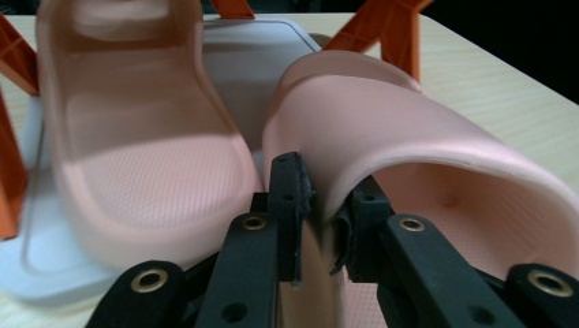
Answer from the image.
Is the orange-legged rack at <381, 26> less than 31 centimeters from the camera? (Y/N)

Y

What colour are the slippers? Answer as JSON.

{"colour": "pink"}

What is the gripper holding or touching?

The gripper is gripping the edge of the slipper on the right.

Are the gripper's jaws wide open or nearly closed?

The gripper's jaws are nearly closed.

